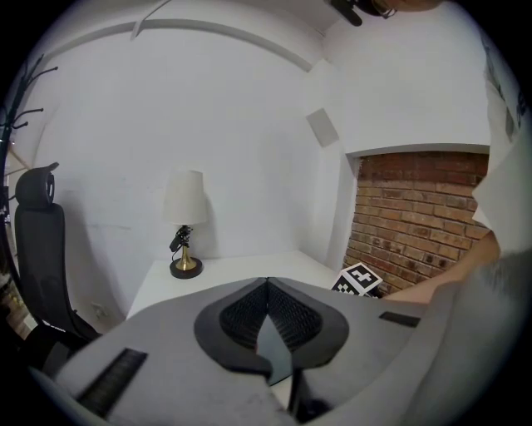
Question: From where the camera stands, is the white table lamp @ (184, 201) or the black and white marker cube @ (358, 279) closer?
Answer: black and white marker cube

